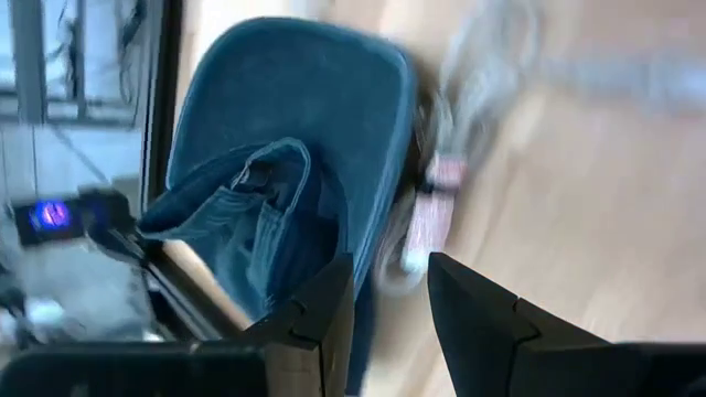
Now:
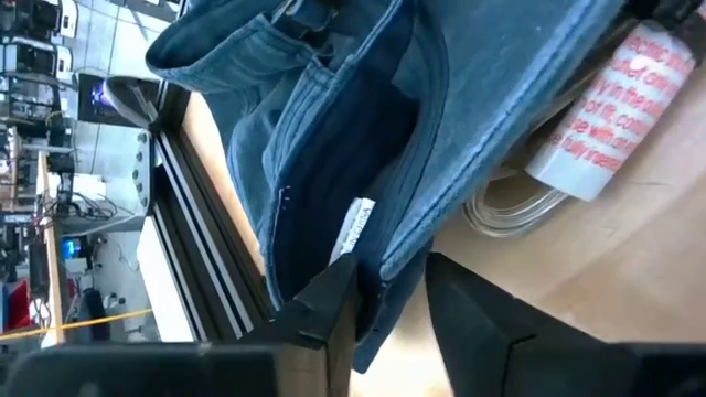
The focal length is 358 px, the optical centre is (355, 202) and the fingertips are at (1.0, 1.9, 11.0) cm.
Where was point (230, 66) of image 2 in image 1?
[207, 221]
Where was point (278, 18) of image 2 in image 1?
[234, 185]
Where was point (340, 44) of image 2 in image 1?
[278, 187]
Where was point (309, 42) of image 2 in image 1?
[258, 191]
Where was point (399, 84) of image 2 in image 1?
[322, 213]
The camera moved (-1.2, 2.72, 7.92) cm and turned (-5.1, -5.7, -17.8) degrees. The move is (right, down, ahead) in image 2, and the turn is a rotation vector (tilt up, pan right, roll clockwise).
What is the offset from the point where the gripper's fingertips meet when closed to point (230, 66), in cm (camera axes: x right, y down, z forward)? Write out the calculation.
Match in image 1: (207, 221)
Lens distortion: small
Without the rotation = (207, 221) rotated by (5.1, 5.7, 17.8) degrees = (252, 150)
Parallax in y = 150 - 66 = 84 px
Pixels from centre = 150 - 202 = -52 px
Depth = (focal length * move down - pixels from centre * move ahead) / parallax = (358 * 2.72 - (-52) * 7.92) / 84 = (973.76 - (-411.84)) / 84 = 1385.6 / 84 = 16.5 cm
Right of the camera = (x - centre x) * depth / focal length = (230 - 355) * 16.5 / 358 = -5.8 cm
Down from the camera = (y - centre y) * depth / focal length = (66 - 202) * 16.5 / 358 = -6.3 cm
Offset = (right, down, depth) - fingertips = (-5.8, -6.3, 16.5) - (1.0, 1.9, 11.0) = (-6.8, -8.2, 5.5) cm
Is that point where the fingertips would close? no
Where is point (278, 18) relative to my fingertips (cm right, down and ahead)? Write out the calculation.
Match in image 1: (234, 185)
Lens distortion: small
Without the rotation = (234, 185) rotated by (5.1, 5.7, 17.8) degrees = (286, 124)
Parallax in y = 124 - 18 = 106 px
Pixels from centre = 124 - 202 = -78 px
Depth = (focal length * move down - pixels from centre * move ahead) / parallax = (358 * 2.72 - (-78) * 7.92) / 106 = (973.76 - (-617.76)) / 106 = 1591.52 / 106 = 15.0 cm
Right of the camera = (x - centre x) * depth / focal length = (278 - 355) * 15.0 / 358 = -3.2 cm
Down from the camera = (y - centre y) * depth / focal length = (18 - 202) * 15.0 / 358 = -7.7 cm
Offset = (right, down, depth) - fingertips = (-3.2, -7.7, 15.0) - (1.0, 1.9, 11.0) = (-4.2, -9.6, 4.0) cm
Is that point where the fingertips would close? no
